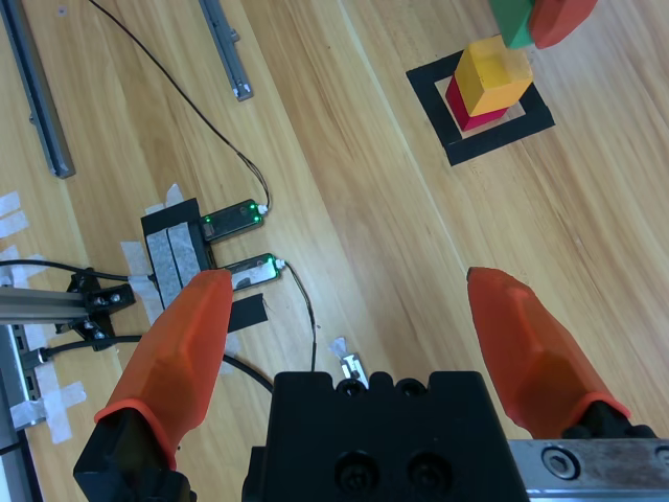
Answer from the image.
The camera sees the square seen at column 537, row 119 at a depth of 37.1 centimeters.
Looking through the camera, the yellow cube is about 29.7 centimeters away.
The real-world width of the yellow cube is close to 5.4 centimeters.
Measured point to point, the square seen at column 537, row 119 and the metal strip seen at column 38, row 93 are 47.7 centimeters apart.
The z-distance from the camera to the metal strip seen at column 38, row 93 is 39.5 centimeters.
